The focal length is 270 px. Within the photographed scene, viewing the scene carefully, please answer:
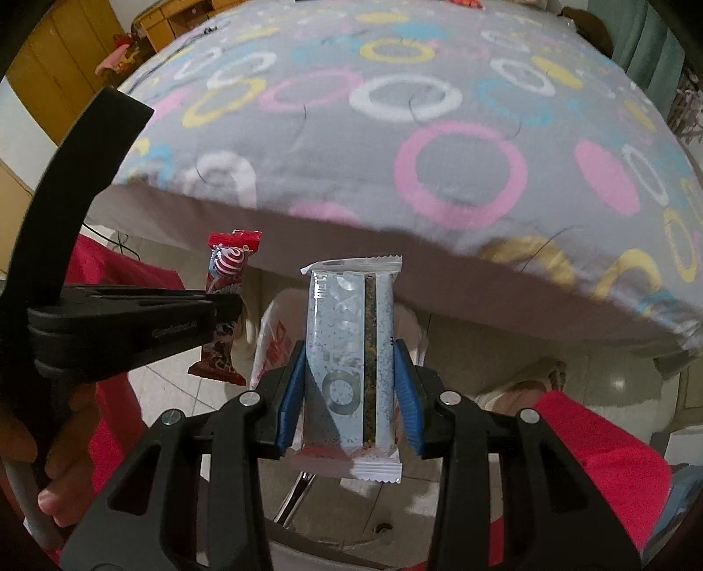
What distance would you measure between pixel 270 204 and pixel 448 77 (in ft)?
0.799

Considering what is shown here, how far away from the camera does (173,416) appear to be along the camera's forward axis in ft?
0.198

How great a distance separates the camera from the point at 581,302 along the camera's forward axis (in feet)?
0.573

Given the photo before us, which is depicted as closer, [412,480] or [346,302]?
[346,302]

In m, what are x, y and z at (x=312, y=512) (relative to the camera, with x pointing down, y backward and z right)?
(0.516, -0.438, -0.089)

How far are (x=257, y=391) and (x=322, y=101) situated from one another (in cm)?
24.4

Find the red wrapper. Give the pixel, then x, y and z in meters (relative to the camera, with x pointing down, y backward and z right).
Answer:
(228, 272), at (-0.007, -0.170, -0.084)

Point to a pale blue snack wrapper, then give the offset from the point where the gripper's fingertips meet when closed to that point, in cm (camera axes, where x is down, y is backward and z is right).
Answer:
[346,352], offset (-0.8, 2.0, -0.3)

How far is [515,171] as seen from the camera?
16.8cm

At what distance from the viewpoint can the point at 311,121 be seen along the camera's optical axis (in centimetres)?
20.2

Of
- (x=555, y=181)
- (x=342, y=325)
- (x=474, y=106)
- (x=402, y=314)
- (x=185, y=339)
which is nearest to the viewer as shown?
(x=185, y=339)

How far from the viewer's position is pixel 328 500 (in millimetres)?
449

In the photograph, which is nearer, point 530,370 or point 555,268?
point 555,268

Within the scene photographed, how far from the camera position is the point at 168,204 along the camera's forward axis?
25.4cm

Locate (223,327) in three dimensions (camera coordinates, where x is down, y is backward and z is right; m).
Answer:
(0.029, -0.159, -0.082)

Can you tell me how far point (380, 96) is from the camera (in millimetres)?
209

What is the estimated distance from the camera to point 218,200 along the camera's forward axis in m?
0.204

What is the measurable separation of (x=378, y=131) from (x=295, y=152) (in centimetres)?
6.8

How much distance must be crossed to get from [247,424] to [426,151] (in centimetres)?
19.9
